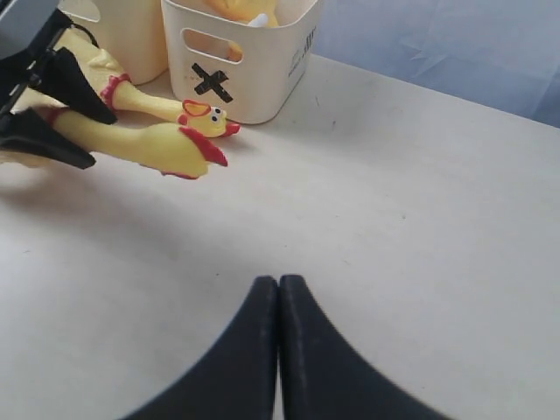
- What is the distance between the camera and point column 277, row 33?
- 484 mm
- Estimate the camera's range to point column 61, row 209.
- 445 mm
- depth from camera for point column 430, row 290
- 428 mm
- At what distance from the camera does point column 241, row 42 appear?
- 485 mm
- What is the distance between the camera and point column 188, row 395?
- 65 mm
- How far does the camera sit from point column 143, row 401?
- 325 mm
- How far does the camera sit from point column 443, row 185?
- 544 mm
